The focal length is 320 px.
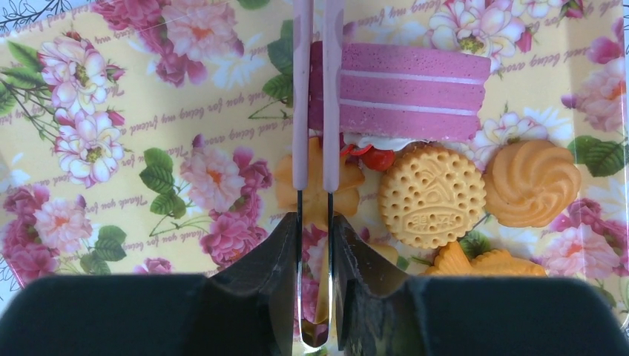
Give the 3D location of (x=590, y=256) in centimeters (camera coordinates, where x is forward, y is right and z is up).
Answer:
(15.7, 13.5, -3.7)

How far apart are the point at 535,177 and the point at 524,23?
0.07 m

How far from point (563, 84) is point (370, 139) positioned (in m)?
0.09

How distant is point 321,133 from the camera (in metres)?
0.14

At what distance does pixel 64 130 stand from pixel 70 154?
0.46 inches

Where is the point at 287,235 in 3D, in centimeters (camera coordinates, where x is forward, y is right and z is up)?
(11.2, -1.1, -1.9)

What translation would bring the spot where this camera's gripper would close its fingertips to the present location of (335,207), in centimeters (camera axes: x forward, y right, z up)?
(0.0, 0.9, 0.6)

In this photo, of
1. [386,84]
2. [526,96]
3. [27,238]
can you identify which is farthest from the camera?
[27,238]

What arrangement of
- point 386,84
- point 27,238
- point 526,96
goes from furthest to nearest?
point 27,238, point 526,96, point 386,84

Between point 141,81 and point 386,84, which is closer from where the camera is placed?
point 386,84

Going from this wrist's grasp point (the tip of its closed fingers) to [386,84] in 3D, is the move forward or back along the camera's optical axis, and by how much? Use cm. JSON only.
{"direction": "back", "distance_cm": 3.0}

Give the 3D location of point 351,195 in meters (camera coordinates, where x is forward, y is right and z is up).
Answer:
(0.149, 0.016, -0.006)

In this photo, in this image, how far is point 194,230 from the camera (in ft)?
0.54

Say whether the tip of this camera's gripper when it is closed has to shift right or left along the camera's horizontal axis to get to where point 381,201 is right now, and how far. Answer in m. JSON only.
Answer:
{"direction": "right", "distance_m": 0.030}

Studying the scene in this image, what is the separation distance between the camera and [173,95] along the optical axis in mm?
147

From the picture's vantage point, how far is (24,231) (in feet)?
0.55

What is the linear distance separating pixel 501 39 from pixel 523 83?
0.84 inches

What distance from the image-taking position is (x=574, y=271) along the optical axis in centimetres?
16.2

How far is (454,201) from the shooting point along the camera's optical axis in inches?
5.62

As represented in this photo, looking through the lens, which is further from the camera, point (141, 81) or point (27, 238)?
point (27, 238)

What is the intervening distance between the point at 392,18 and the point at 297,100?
0.06 meters

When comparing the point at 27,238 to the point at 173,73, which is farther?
the point at 27,238

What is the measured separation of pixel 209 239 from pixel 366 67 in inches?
4.48

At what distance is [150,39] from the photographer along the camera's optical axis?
14.1cm

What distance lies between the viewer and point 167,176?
0.16 metres

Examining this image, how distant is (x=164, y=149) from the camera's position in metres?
0.15

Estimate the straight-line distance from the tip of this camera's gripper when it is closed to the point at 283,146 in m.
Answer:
0.04
